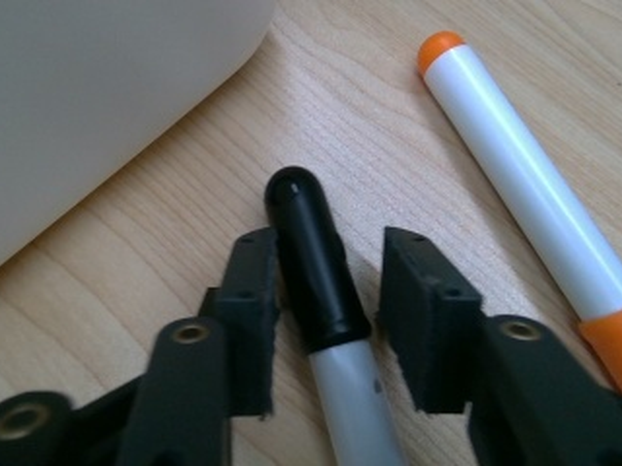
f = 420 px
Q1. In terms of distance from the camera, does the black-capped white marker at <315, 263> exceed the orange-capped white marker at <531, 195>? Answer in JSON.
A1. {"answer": false}

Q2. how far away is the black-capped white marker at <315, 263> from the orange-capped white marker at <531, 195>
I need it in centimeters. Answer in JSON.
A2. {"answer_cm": 6.1}

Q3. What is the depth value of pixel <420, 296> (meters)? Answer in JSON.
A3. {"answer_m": 0.072}

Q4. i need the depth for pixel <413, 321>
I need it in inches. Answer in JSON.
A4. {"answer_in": 3.0}

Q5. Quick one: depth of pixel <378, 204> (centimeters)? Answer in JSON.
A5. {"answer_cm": 12.1}

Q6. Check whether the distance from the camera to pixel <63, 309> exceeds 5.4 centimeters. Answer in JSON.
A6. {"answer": true}

